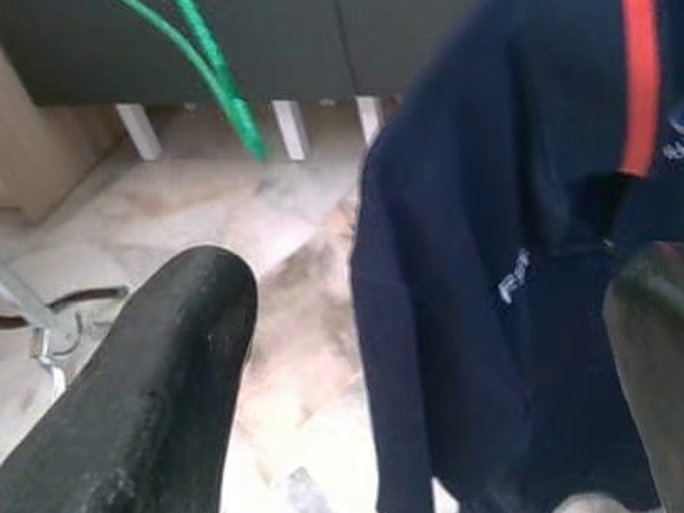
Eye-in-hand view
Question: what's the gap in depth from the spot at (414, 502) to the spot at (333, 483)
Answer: by 20.5 in

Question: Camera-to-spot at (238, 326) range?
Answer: That's 3.8 in.

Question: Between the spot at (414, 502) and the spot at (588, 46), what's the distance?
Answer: ~9.8 in

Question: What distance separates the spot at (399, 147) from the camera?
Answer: The spot at (399, 147) sits about 11.3 in away.

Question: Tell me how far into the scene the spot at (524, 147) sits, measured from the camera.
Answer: Looks like 13.0 in.

